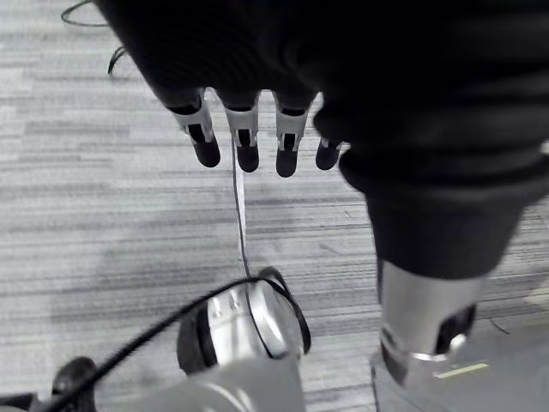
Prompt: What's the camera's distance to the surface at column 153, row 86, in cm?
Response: ~7.7 cm

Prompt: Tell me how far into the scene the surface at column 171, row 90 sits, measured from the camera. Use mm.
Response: ~76 mm

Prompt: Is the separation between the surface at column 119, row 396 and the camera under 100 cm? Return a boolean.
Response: true

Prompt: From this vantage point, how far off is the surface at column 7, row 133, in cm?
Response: ~57.9 cm

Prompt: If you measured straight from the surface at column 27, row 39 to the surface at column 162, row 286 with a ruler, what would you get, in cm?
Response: ~72.3 cm

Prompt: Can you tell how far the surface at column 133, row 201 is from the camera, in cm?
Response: ~57.2 cm

